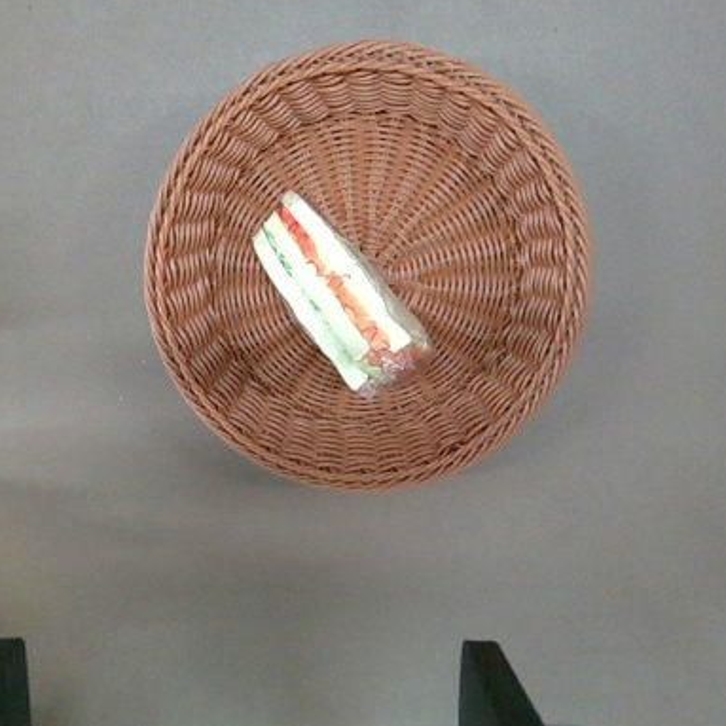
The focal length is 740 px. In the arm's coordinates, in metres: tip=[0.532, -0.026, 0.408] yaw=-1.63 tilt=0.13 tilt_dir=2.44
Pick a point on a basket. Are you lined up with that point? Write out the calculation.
Basket: pixel (427, 163)
Going straight down, the gripper lands at: (327, 341)
Gap right in the image ≈ 0.068 m
Gap up in the image ≈ 0.124 m
Image right, in the arm's axes = (cos(yaw), sin(yaw)) = (cos(-1.63), sin(-1.63)) = (-0.059, -0.998)
Image up, in the arm's axes = (-sin(yaw), cos(yaw)) = (0.998, -0.059)
Move = gap right × image right + gap up × image up = 0.068 × (-0.059, -0.998) + 0.124 × (0.998, -0.059) = (0.120, -0.075) m
New position = tip + move = (0.532, -0.026) + (0.120, -0.075) = (0.652, -0.101) m
Distance to move = √(0.120² + (-0.075)²) = 0.142 m
Lined up (within 0.02 m)? 0.142 ≥ 0.02, so no
